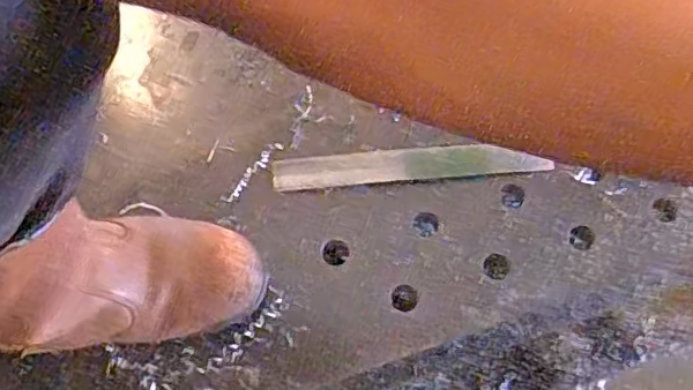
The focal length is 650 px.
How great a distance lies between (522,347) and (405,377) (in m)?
0.11

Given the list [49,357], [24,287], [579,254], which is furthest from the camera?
[579,254]

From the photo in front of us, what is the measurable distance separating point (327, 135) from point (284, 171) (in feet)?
0.19

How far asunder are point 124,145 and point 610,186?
0.47 meters

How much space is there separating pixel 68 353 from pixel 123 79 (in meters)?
0.28

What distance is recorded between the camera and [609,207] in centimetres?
62.7

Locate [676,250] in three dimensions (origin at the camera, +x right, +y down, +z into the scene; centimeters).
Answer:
(31.0, 5.3, 61.1)

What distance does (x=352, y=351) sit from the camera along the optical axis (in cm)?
57.1

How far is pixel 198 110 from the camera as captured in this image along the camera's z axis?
0.66 m

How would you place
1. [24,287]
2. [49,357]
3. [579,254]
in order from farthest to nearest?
1. [579,254]
2. [49,357]
3. [24,287]

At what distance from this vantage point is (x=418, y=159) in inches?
24.85

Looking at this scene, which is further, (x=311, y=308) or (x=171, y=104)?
(x=171, y=104)

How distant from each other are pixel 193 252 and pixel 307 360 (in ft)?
0.45

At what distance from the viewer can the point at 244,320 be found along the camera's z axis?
1.858ft

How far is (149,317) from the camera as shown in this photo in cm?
52.0

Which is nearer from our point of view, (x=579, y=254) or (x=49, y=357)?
(x=49, y=357)

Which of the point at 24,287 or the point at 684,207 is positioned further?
the point at 684,207

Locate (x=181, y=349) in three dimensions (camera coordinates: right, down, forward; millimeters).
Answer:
(-141, 133, 558)

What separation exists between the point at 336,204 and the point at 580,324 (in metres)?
0.25

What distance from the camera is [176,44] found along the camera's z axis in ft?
2.24

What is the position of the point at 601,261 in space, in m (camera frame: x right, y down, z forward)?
(0.240, 0.063, 0.612)

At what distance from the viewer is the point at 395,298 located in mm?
593

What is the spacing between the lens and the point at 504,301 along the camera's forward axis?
594 millimetres
